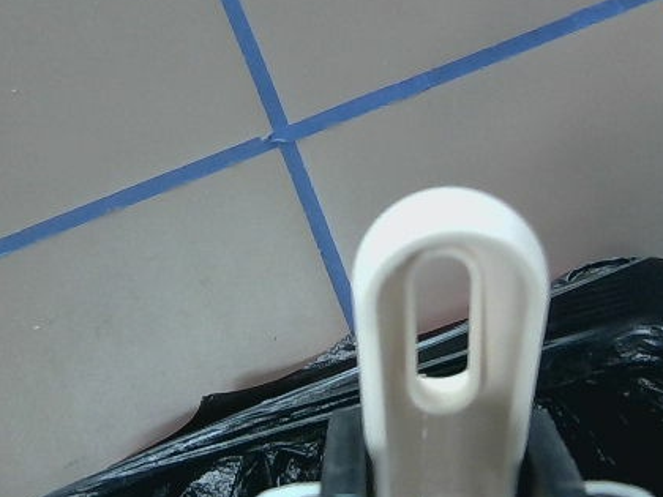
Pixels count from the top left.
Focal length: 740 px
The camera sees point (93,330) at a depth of 44 cm.
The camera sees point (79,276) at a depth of 44 cm.
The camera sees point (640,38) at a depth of 41 cm.
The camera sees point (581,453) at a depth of 36 cm.
